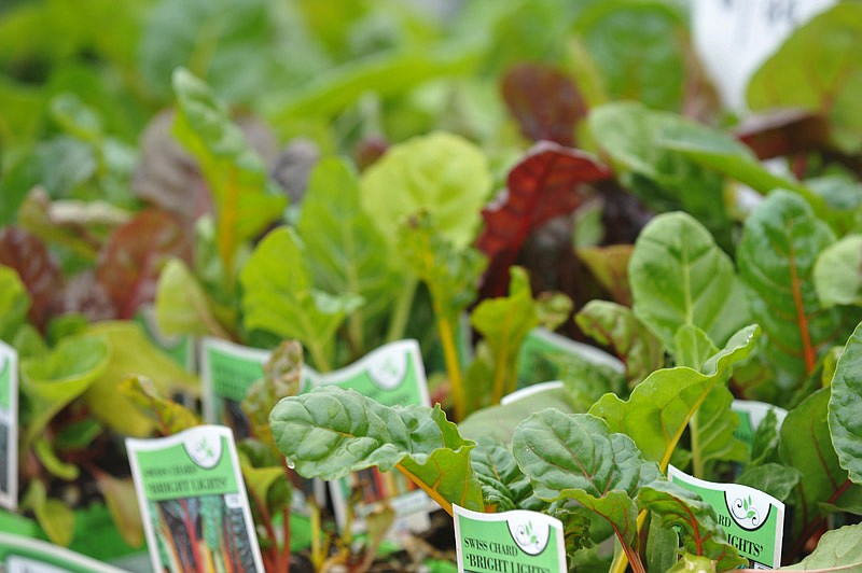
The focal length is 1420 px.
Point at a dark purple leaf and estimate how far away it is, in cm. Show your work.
Location: (140, 259)
Edge pixels: (111, 299), (170, 214)
Size in pixels = √((170 - 111)² + (299 - 214)²) = 103 px
True size ≈ 6.1 cm
Distance = focal length · true size / size in pixels = 1420 · 6.1 / 103 = 84.1 cm
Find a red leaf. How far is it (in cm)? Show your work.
Location: (533, 203)
Edge pixels: (483, 289), (578, 150)
Size in pixels = √((578 - 483)² + (289 - 150)²) = 168 px
True size ≈ 9.0 cm
Distance = focal length · true size / size in pixels = 1420 · 9.0 / 168 = 76.1 cm
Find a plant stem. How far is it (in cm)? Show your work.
Location: (452, 365)
Edge pixels: (443, 316), (461, 419)
Size in pixels = √((461 - 443)² + (419 - 316)²) = 105 px
True size ≈ 5.5 cm
Distance = focal length · true size / size in pixels = 1420 · 5.5 / 105 = 74.4 cm
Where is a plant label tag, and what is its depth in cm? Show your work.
Location: (389, 390)
Edge pixels: (387, 345), (393, 530)
Size in pixels = √((393 - 387)² + (530 - 345)²) = 185 px
True size ≈ 9.3 cm
Distance = focal length · true size / size in pixels = 1420 · 9.3 / 185 = 71.4 cm
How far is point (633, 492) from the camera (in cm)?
58.1
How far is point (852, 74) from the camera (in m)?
0.844
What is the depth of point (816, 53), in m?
0.847
